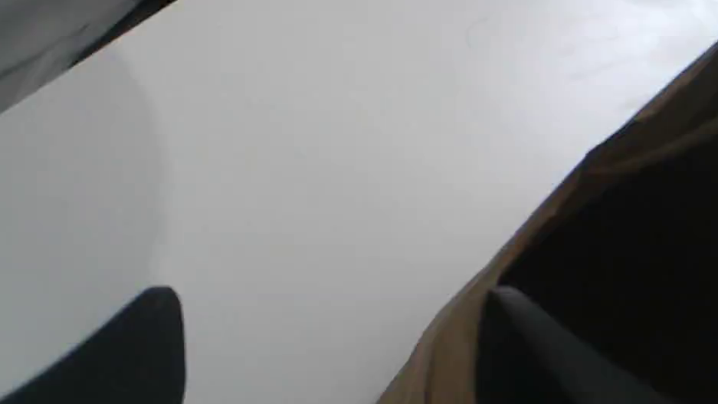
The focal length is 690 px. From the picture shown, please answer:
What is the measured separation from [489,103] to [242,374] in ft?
0.829

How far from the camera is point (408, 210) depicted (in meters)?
0.467

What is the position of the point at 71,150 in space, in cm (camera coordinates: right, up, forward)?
(-19.9, 3.5, 46.9)

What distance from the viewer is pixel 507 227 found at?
46.7 centimetres

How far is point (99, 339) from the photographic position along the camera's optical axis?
95mm

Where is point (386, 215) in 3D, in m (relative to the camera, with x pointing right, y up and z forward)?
(0.018, -0.009, 0.465)

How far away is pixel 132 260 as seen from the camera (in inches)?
17.52

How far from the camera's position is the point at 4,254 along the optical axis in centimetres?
44.2

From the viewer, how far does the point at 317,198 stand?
0.466 metres

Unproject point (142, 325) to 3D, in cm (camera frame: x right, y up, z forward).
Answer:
(-3.1, -1.8, 9.9)

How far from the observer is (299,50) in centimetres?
50.7

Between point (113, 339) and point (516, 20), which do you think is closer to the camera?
point (113, 339)

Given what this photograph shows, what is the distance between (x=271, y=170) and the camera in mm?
472

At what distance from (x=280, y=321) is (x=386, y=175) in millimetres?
122

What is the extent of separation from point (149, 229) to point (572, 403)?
1.325 ft

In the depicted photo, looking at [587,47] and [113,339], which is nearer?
[113,339]

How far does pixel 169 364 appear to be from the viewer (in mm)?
111

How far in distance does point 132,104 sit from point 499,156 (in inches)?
10.33

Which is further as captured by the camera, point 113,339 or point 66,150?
point 66,150

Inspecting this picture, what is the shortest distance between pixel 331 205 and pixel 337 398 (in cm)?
12.4

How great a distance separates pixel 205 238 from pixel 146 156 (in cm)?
7.4
